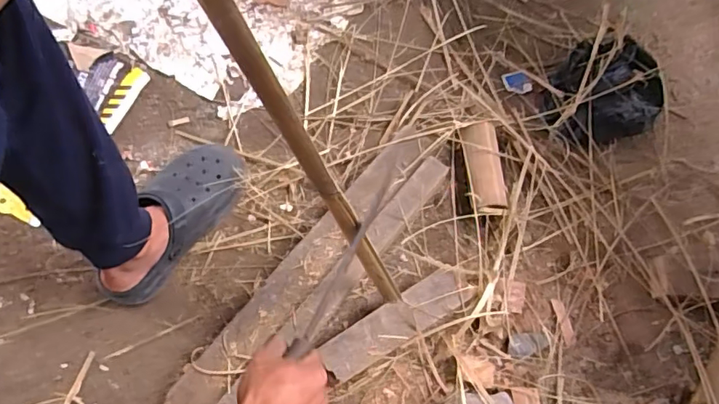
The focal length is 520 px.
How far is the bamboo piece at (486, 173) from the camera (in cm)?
79.6
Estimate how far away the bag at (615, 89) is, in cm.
82.2
